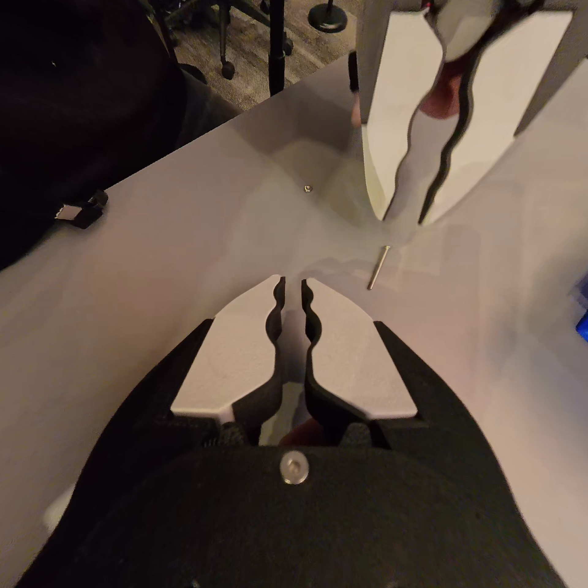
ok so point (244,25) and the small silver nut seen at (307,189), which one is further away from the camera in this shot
point (244,25)
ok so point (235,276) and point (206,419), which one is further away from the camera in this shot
point (235,276)
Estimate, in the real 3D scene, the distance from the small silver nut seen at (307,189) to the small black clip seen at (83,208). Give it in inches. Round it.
6 inches
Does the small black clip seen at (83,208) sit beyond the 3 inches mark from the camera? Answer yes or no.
yes
